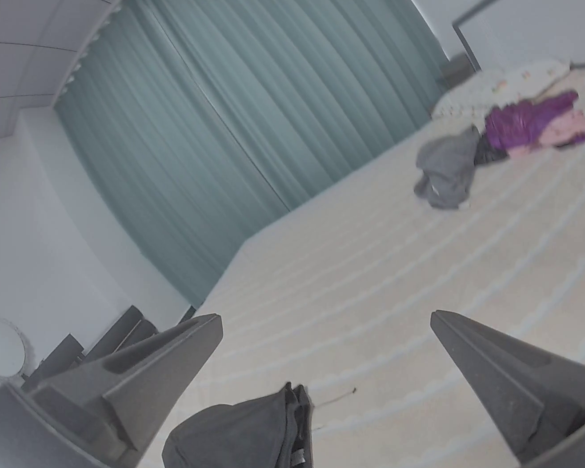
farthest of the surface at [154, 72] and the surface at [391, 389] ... the surface at [154, 72]
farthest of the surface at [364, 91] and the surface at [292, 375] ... the surface at [364, 91]
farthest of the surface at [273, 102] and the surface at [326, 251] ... the surface at [273, 102]
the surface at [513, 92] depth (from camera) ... 19 inches
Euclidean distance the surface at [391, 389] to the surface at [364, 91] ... 67 inches
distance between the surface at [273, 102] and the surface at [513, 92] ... 57 inches
